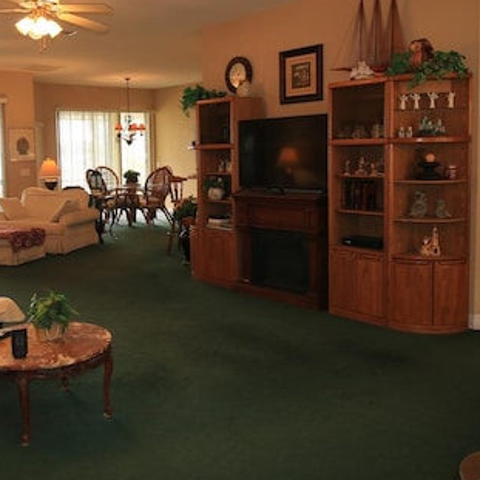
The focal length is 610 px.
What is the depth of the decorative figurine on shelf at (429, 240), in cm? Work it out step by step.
Edge pixels: (433, 226), (433, 256)
Actual size ≈ 23.2 cm
Size in pixels = 256 − 226 = 30 px
Depth = focal length × actual size / size in pixels = 610 × 23.2 / 30 = 471.7 cm
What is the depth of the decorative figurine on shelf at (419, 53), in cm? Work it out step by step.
Edge pixels: (417, 38), (417, 68)
Actual size ≈ 21.8 cm
Size in pixels = 68 − 38 = 30 px
Depth = focal length × actual size / size in pixels = 610 × 21.8 / 30 = 443.3 cm
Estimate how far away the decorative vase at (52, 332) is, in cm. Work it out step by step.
Edge pixels: (36, 335), (67, 327)
Actual size ≈ 17.3 cm
Size in pixels = √((67 − 36)² + (335 − 327)²) = 32 px
Depth = focal length × actual size / size in pixels = 610 × 17.3 / 32 = 329.8 cm
